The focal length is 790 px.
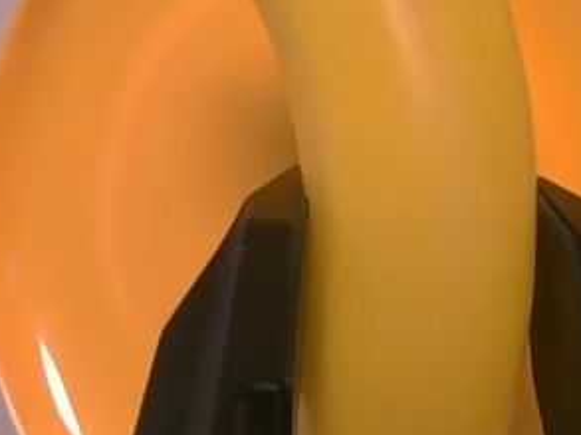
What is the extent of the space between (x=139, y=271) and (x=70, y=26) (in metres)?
0.068

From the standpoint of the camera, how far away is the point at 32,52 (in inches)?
8.53

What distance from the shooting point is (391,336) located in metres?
0.101

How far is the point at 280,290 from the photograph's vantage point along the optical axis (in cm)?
9.3

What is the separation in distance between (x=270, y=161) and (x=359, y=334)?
9.7cm

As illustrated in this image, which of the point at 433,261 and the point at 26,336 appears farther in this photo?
the point at 26,336

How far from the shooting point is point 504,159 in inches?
3.84

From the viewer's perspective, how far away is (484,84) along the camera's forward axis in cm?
9.5

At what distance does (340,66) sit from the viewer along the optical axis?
9.6 centimetres

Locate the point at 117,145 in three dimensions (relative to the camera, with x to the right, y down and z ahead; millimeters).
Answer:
(-46, -20, 214)

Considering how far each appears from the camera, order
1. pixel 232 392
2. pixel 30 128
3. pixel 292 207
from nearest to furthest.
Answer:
pixel 232 392
pixel 292 207
pixel 30 128

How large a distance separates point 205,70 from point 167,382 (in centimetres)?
12.9

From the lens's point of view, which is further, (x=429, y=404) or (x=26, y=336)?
(x=26, y=336)

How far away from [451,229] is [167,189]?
0.408 ft

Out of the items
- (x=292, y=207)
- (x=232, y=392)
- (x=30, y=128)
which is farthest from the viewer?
(x=30, y=128)

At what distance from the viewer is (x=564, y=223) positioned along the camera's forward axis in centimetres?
10.4

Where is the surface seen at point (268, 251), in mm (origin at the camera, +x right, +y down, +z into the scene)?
(-3, 4, 99)

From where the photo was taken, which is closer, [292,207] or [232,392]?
[232,392]

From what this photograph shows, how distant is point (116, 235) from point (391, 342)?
130mm

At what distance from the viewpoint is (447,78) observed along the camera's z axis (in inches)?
3.68

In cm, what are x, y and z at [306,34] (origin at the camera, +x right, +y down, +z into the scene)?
(0.2, -2.3, 9.7)

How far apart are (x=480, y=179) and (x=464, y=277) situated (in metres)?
0.012

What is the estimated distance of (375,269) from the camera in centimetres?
10.0
